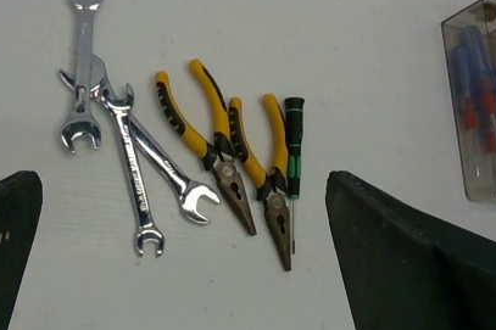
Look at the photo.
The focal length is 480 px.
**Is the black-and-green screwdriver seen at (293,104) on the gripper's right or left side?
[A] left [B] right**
B

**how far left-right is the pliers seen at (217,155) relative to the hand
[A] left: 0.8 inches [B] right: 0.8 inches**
B

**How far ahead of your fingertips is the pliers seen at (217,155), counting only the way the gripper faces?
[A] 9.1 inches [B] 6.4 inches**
B

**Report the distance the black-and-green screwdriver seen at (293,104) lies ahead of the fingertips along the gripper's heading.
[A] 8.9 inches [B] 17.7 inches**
A

